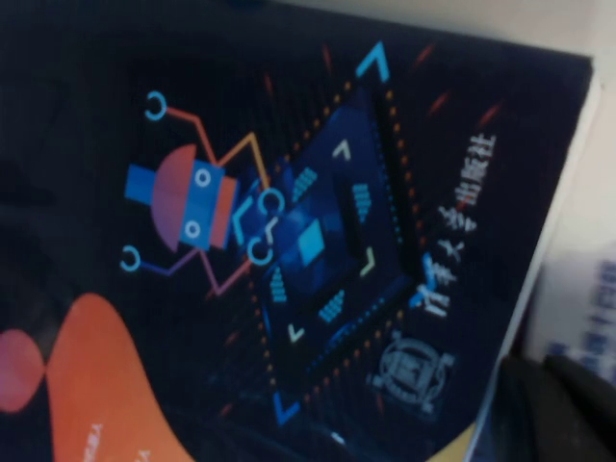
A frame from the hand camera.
the spot at pixel (473,16) camera distance (m): 0.131
the spot at pixel (547,263) camera depth (m): 0.129
more distant of the spot at pixel (538,29) / the spot at pixel (555,406): spot at pixel (538,29)
estimated depth of the spot at pixel (415,21) (m): 0.137
the spot at pixel (536,43) z distance from camera (m): 0.127
point-to-point distance the spot at pixel (536,43)–the spot at pixel (538,29) (m): 0.003
